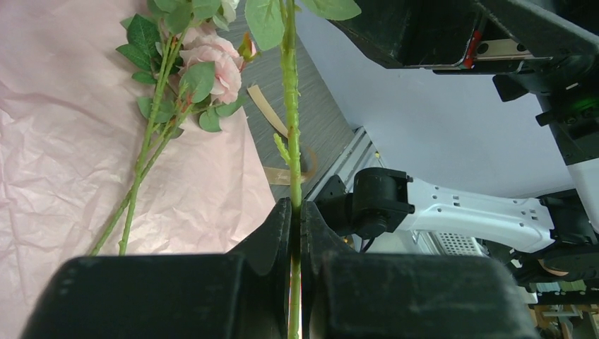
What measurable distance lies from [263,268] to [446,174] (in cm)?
72.6

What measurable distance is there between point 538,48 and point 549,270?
0.42m

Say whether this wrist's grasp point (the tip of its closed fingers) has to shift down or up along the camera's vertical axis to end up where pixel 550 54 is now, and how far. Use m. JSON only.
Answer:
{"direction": "up", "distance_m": 0.067}

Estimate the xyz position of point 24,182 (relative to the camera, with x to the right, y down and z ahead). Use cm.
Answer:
(-21.7, 1.0, 23.8)

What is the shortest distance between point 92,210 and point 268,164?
23.6 centimetres

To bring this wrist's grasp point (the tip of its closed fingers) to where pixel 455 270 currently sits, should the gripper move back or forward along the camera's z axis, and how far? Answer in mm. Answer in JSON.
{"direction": "back", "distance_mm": 116}

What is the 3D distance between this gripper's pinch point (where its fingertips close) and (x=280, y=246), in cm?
5.7

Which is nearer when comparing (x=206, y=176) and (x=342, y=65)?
(x=206, y=176)

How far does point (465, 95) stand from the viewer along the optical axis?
0.61 m

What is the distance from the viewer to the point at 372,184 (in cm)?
41.1

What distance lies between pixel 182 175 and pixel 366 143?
48.3cm

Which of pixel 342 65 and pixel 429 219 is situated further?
pixel 342 65

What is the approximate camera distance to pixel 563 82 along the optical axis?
0.733ft

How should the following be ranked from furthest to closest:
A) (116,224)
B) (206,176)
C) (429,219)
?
(429,219) > (206,176) > (116,224)

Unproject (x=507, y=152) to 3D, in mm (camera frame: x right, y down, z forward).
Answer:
(431, -36, 626)

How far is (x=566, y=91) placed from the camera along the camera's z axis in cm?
23.4

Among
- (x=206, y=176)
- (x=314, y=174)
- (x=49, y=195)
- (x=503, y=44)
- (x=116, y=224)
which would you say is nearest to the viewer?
(x=503, y=44)

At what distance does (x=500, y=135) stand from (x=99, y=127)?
0.68m

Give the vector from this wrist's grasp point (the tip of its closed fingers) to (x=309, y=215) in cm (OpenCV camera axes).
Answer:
(0.7, 0.0, -2.9)

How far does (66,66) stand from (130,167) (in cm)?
11.2

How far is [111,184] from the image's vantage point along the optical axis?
0.29 meters

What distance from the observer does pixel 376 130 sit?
0.73 m

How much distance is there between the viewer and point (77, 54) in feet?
0.98

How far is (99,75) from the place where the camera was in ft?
1.01

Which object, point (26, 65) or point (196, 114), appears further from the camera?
point (196, 114)

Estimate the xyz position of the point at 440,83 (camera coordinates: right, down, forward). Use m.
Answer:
(0.285, -0.175, 0.614)

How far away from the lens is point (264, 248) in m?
0.09
